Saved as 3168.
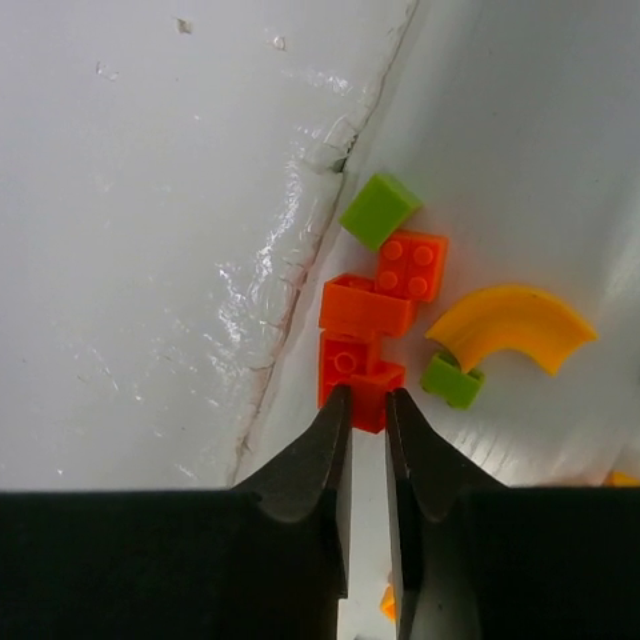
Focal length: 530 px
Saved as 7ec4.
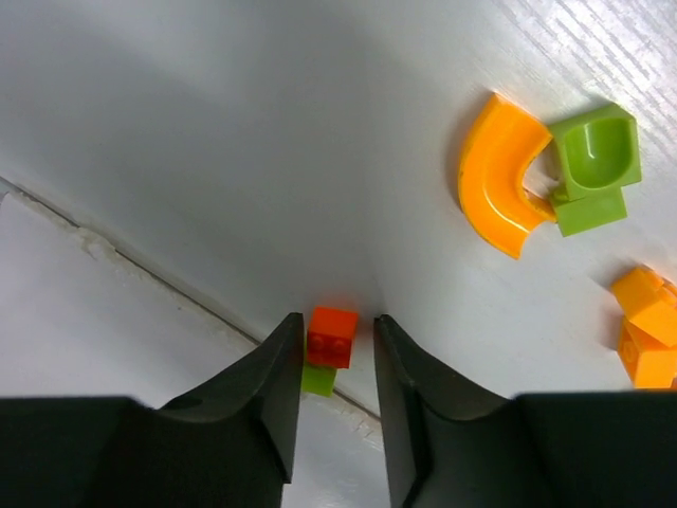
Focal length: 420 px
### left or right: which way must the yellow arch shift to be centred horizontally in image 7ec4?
left

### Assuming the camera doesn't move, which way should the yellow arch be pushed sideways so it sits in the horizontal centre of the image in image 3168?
left

